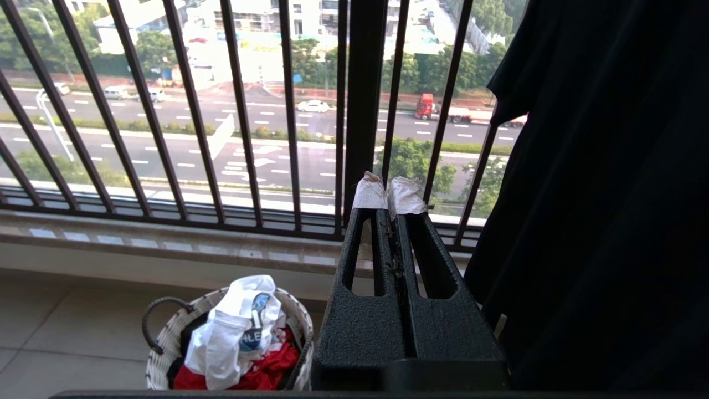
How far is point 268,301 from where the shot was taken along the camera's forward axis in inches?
33.55

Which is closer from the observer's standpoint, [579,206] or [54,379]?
[579,206]

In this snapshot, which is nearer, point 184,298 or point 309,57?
point 309,57

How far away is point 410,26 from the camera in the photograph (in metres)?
0.768

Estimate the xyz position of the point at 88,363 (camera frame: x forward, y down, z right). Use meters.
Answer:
(1.141, 0.515, -0.860)

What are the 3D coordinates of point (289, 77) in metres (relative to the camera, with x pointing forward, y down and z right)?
(0.865, -0.299, -0.163)

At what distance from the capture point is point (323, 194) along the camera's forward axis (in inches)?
45.33

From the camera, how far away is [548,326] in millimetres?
497

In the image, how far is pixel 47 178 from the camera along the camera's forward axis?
118.9cm

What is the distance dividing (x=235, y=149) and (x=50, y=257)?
0.830m

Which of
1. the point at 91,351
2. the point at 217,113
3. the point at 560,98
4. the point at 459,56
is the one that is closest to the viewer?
the point at 560,98

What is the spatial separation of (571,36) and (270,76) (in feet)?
2.197

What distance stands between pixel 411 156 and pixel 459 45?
0.319 meters

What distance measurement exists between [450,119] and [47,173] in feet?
4.227

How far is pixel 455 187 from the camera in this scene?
3.456 ft

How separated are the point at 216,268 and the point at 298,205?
0.383 m

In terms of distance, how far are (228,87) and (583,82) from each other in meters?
0.784

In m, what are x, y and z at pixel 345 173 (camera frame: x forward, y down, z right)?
(1.056, -0.083, -0.034)

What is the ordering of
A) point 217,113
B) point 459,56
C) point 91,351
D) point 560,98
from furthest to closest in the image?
point 91,351 → point 217,113 → point 459,56 → point 560,98

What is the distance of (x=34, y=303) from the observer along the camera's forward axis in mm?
1282

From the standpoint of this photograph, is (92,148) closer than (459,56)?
No

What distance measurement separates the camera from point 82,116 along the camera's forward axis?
3.298 ft

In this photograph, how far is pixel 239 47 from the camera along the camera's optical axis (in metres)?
0.836
